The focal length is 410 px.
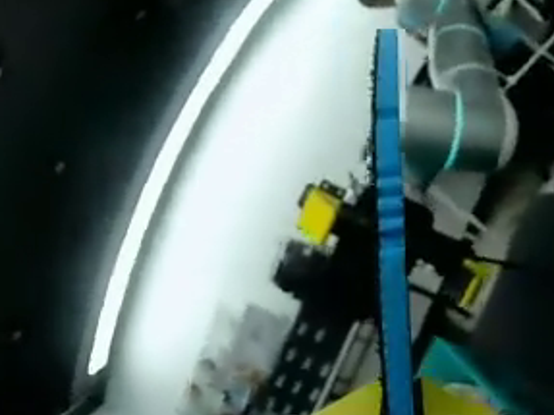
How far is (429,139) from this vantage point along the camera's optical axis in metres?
0.414

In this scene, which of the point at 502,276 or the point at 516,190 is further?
the point at 516,190

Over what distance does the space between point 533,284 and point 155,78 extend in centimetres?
307.6

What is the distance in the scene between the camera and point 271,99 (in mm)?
3281

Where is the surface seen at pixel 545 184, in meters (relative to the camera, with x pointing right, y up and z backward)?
(1.710, 0.170, -2.221)

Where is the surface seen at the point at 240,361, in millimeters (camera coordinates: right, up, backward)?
(-352, -1225, -3159)

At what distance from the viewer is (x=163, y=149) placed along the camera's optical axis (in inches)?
113.81

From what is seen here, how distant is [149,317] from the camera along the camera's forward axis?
11.110 feet

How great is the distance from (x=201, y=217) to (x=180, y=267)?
0.452 m

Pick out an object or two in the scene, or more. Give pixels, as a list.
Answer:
- insole [390,253]

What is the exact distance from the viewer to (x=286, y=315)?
2.875 meters

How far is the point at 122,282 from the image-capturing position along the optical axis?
10.088 feet

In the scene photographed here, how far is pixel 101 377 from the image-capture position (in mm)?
3353

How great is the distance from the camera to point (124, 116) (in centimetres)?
310.8

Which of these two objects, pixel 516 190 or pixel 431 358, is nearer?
pixel 431 358

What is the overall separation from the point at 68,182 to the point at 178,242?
109.8cm

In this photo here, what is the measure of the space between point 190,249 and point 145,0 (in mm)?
2031

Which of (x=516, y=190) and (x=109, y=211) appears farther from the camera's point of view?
(x=109, y=211)
